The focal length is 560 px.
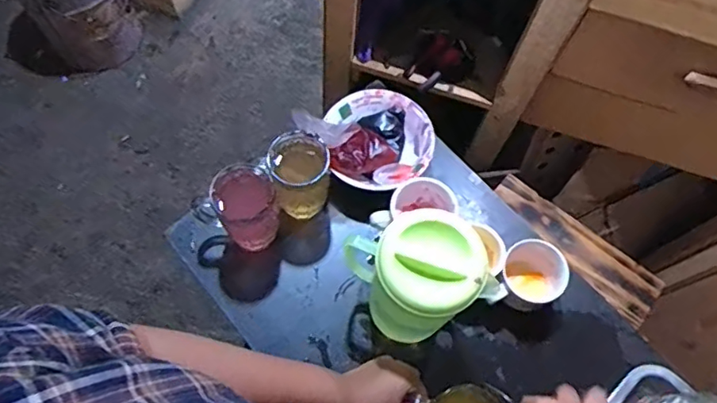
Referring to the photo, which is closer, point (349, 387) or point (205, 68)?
point (349, 387)

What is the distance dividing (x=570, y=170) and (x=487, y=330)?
16.99 inches

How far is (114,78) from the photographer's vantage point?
69.21 inches

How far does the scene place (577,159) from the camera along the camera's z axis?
100.5 cm

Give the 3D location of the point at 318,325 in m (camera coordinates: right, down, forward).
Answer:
(-0.052, 0.161, 0.723)

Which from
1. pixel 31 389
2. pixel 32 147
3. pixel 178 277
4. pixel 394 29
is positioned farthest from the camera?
pixel 32 147

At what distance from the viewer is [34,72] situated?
1.762m

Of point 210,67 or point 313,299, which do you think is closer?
point 313,299

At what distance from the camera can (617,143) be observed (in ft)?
3.162

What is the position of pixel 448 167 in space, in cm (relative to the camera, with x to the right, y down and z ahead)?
(13.1, -4.9, 81.0)

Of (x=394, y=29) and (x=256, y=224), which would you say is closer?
(x=256, y=224)

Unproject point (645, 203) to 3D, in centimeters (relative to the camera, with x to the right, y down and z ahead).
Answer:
(56.3, 0.4, 109.3)

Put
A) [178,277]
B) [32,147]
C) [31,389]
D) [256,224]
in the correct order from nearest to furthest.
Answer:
[31,389], [256,224], [178,277], [32,147]

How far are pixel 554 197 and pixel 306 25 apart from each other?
1095 mm

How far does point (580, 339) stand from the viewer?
738 millimetres

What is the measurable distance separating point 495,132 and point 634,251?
491 mm

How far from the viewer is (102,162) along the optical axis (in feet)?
5.442

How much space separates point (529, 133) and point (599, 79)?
21.8 centimetres

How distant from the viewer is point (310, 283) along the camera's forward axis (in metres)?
0.739

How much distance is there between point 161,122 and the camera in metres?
1.685

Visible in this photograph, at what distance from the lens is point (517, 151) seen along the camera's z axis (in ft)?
3.410

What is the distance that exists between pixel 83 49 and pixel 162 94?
27.1cm

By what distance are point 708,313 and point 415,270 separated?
2.445 feet
